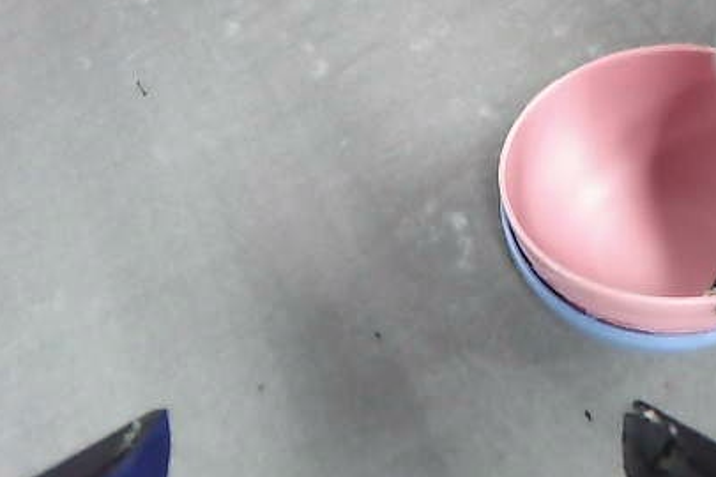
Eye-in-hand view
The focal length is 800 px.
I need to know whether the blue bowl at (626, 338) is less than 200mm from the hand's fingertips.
No.

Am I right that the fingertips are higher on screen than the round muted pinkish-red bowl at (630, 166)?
No.

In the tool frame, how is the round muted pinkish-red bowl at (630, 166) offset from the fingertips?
129mm right / 32mm down / 327mm forward.

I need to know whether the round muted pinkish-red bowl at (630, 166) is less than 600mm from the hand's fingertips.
Yes.

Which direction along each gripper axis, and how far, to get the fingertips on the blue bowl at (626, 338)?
116mm right / 103mm down / 255mm forward.

